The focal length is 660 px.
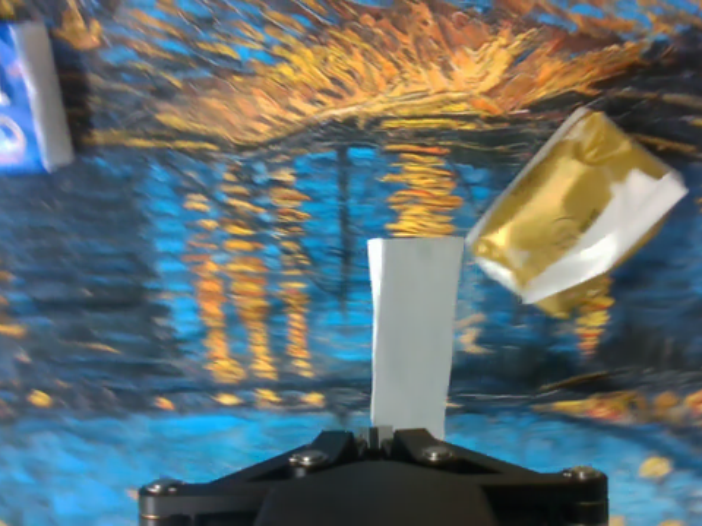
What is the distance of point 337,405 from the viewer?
577 millimetres

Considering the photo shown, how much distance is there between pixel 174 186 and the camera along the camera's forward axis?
51.6cm

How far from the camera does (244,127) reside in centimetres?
49.8

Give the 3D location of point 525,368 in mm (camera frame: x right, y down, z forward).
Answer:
(149, 91, 558)

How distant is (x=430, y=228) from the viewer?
519 millimetres

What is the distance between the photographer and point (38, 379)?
1.890ft

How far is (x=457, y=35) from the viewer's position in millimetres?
470

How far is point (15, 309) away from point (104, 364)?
0.270ft

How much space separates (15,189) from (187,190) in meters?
0.130

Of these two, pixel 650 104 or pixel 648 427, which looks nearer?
pixel 650 104

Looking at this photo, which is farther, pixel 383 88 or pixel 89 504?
pixel 89 504

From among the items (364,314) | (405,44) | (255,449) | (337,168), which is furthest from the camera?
(255,449)

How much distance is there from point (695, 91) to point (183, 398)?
0.477 metres

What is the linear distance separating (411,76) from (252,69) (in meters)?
0.116

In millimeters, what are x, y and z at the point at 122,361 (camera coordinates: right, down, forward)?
(-191, 83, 568)

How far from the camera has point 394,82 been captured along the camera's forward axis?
0.483 meters

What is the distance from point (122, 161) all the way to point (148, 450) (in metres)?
0.258

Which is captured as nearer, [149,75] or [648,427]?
[149,75]

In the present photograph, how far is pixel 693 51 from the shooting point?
0.467 meters

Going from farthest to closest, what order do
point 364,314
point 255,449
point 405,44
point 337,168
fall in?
point 255,449 > point 364,314 > point 337,168 > point 405,44

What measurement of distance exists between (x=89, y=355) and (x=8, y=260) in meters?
0.099

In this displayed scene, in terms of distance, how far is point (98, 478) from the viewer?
2.001ft

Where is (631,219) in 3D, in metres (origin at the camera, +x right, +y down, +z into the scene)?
(0.181, -0.028, 0.418)
